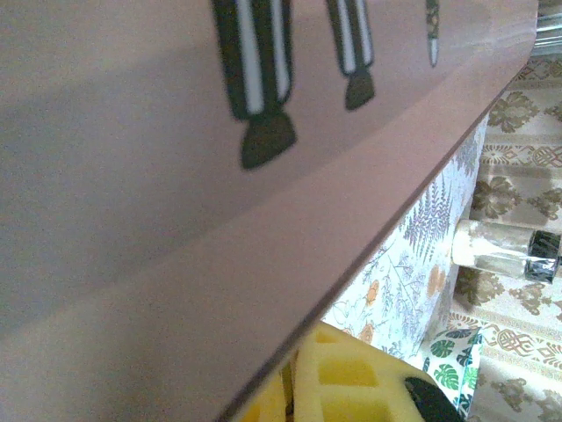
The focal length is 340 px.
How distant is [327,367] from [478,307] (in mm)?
566

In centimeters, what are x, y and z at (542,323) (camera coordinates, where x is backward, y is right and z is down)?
(-48.4, 36.9, 15.9)

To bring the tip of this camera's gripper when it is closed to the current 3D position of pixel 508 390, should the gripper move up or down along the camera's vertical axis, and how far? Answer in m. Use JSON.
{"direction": "down", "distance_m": 0.227}

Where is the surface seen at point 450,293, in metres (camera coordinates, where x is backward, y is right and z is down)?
(-0.490, 0.239, 0.118)

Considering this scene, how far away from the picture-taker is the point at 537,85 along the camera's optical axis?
53.5cm

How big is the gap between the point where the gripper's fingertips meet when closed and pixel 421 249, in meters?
0.289

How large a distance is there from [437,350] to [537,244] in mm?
173

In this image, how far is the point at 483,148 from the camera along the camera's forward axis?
568 mm

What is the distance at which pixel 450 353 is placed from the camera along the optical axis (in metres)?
0.357

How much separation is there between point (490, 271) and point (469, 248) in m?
0.040

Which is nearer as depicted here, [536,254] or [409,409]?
[409,409]

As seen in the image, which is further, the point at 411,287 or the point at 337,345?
the point at 411,287

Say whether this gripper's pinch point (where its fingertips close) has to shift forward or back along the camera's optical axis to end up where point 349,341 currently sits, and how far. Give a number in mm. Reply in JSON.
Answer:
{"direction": "back", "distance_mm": 17}

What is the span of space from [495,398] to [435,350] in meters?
0.230

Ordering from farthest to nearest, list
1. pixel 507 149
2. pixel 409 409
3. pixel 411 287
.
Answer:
pixel 507 149, pixel 411 287, pixel 409 409

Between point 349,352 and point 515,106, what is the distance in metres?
0.631

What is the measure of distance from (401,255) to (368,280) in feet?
0.218

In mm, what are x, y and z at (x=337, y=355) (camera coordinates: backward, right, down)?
(-71, 11, 30)

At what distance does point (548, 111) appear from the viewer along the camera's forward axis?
1.709ft

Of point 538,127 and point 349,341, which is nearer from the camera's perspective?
point 349,341

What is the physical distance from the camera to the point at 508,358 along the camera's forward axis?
50.0cm

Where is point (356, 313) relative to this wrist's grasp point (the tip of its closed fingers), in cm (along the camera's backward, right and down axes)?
(-15.4, 5.1, 4.0)

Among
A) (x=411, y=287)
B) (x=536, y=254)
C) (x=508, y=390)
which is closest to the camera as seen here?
(x=411, y=287)

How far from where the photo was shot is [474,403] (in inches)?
20.27

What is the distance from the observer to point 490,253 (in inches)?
16.98

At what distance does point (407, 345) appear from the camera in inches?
14.16

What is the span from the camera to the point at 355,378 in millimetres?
70
